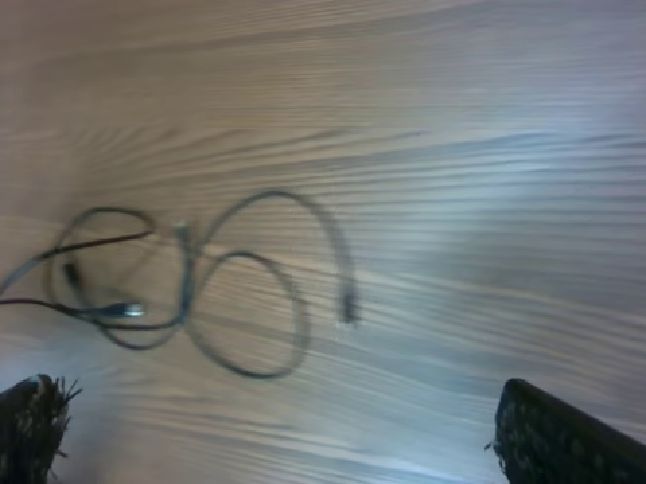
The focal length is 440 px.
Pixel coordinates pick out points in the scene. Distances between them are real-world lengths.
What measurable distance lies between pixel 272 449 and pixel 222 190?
0.266 m

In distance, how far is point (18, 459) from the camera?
7.7cm

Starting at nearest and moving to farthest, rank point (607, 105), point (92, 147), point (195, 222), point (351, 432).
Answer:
point (607, 105) < point (351, 432) < point (195, 222) < point (92, 147)

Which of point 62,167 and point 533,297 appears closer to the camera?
point 533,297

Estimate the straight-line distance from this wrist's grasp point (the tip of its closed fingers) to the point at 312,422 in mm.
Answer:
348

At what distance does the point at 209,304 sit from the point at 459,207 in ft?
0.867

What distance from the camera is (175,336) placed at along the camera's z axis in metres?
0.472

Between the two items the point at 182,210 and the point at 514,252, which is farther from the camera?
the point at 182,210

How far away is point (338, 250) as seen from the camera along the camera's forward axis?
398mm

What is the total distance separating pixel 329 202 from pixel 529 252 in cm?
16.7

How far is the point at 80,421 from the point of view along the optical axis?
53.5cm

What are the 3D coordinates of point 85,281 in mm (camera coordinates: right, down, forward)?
(-297, 50, 521)

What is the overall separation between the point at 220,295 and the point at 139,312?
11.7 centimetres

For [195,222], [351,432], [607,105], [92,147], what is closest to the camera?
[607,105]

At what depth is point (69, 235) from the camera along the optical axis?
0.529 metres

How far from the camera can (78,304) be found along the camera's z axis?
527 millimetres

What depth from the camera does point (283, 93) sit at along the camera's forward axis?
0.413 metres

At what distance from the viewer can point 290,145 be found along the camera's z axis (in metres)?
0.412

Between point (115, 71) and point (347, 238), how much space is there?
344mm

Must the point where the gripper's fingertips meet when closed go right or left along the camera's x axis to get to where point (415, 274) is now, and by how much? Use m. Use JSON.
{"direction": "right", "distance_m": 0.085}

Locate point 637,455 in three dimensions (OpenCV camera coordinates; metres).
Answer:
(0.045, 0.030, 0.066)

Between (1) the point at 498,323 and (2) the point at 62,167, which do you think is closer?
(1) the point at 498,323

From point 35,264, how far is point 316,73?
1.480 ft

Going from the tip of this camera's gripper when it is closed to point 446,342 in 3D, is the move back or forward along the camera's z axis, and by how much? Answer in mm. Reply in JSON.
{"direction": "forward", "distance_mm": 273}

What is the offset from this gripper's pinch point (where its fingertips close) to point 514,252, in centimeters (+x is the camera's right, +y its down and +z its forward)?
(15.4, -2.7, 25.2)

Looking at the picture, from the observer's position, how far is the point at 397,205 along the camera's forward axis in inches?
14.88

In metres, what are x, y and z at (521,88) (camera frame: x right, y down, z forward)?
(0.149, -0.117, 0.341)
